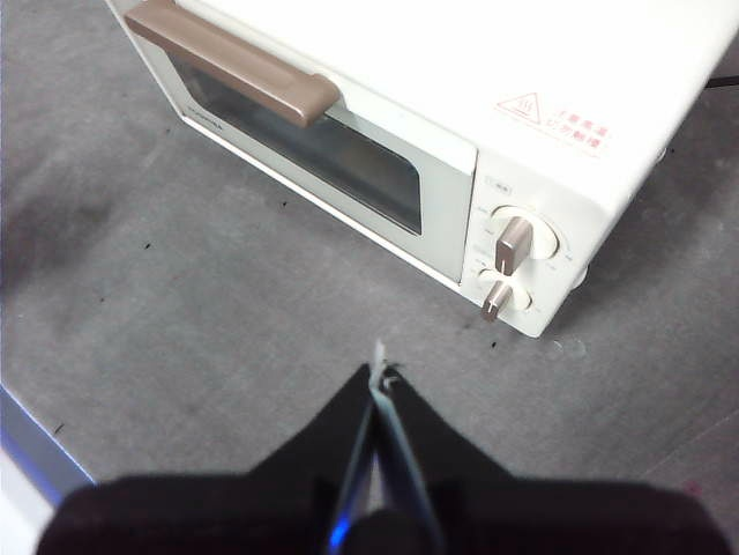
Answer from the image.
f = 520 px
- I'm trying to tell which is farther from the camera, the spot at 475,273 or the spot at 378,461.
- the spot at 475,273
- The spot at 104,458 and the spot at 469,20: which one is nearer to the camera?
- the spot at 469,20
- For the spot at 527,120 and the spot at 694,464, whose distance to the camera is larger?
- the spot at 694,464
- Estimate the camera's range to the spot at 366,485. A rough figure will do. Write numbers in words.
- four inches
